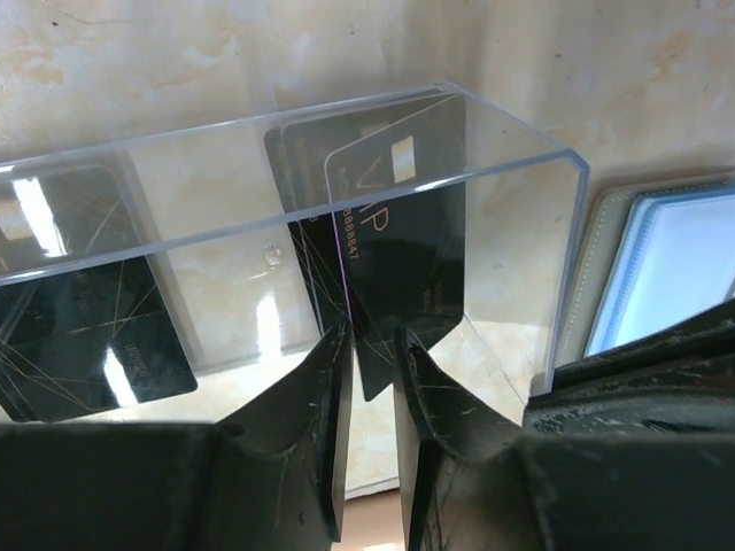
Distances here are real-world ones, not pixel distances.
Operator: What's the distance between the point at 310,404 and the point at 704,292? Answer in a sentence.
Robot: Measured point to point, the point at 310,404 and the point at 704,292 are 8.1 in apart.
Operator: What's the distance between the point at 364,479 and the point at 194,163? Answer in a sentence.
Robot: Measured point to point, the point at 364,479 and the point at 194,163 are 7.1 in apart.
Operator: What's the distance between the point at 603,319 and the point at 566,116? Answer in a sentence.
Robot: Measured point to point, the point at 603,319 and the point at 566,116 are 3.6 in apart.
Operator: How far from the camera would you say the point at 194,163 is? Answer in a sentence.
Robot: The distance from the camera to the point at 194,163 comes out to 5.6 in.
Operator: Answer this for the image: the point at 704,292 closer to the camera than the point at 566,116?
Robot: no
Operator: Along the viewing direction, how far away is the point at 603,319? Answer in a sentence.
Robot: The point at 603,319 appears at a camera distance of 8.3 in.
